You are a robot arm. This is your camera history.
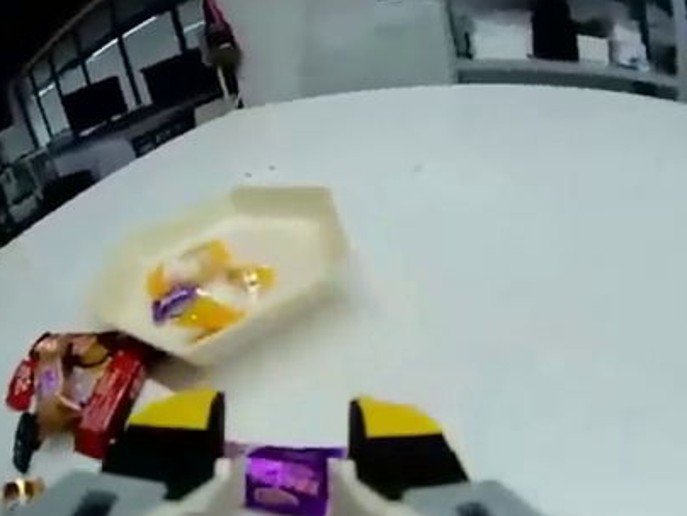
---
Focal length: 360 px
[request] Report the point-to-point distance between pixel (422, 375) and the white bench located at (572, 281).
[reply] 12.8 cm
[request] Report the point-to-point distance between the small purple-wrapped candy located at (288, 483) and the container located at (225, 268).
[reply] 17.7 cm
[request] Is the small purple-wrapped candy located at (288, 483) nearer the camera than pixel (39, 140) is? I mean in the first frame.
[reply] yes
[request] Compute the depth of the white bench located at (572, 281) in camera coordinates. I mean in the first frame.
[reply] 21.0 cm
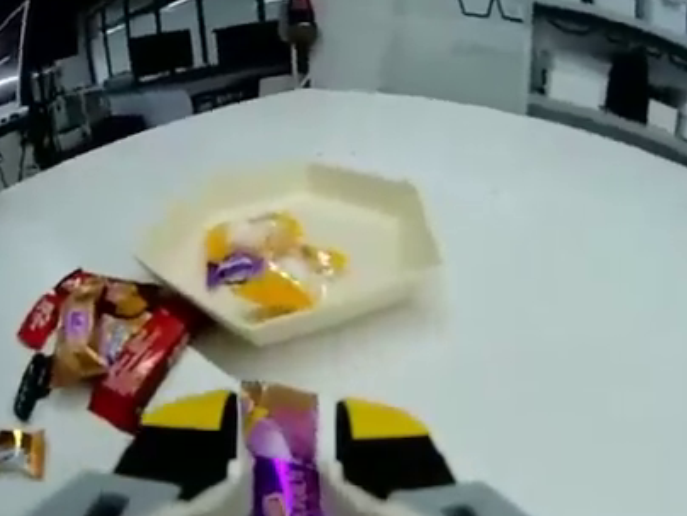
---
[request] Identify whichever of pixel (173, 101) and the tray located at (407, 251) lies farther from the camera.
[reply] pixel (173, 101)
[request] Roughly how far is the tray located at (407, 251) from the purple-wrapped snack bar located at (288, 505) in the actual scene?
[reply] 19.3 cm
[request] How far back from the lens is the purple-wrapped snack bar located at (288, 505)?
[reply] 7.5 cm
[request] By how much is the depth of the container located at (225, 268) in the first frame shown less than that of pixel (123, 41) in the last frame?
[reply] 333.9 cm
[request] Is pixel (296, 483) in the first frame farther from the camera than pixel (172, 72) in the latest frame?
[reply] no
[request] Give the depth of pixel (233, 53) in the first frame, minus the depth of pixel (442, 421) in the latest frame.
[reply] 200.3 cm
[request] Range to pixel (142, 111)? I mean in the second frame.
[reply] 207.3 cm
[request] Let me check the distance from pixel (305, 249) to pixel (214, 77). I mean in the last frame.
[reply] 220.4 cm
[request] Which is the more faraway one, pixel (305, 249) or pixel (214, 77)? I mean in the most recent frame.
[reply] pixel (214, 77)
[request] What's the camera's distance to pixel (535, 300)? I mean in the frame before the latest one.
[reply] 20.5 cm
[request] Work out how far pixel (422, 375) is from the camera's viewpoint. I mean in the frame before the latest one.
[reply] 17.8 cm
